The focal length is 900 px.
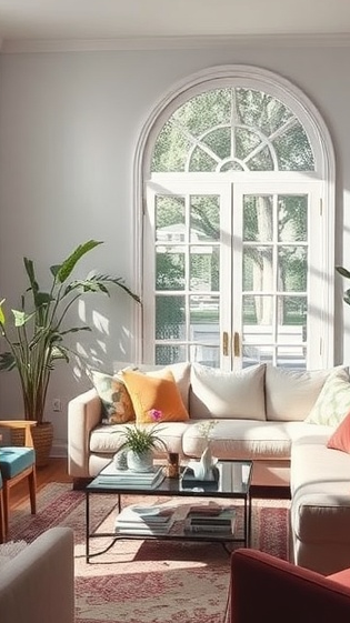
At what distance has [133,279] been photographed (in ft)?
23.5

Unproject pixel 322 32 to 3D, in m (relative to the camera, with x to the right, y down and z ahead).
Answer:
(1.12, -2.11, 6.89)

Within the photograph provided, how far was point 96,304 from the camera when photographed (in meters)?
7.21

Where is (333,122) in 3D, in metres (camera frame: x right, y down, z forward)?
(1.22, -1.45, 6.98)

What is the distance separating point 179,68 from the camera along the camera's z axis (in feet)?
23.3

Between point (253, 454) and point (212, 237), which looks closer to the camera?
point (253, 454)

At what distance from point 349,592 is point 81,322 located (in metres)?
5.10

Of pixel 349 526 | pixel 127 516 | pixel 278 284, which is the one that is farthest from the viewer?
pixel 278 284

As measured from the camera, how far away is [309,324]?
7.03 metres

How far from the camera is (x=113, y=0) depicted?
20.2ft

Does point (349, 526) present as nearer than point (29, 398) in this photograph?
Yes

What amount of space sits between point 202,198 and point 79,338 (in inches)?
58.3

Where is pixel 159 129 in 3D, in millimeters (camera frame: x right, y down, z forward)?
(-122, -1429, 7143)

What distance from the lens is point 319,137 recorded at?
22.9ft

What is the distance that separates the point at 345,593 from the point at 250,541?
250 cm

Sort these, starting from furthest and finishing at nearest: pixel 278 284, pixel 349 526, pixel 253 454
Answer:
pixel 278 284
pixel 253 454
pixel 349 526

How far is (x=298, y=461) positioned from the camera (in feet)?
16.2

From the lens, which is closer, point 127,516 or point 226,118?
point 127,516

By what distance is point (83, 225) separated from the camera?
723cm

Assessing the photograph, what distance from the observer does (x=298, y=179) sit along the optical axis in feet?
23.1

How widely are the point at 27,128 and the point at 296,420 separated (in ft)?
10.3

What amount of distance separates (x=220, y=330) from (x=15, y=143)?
2219 millimetres

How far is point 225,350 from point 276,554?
8.99 ft
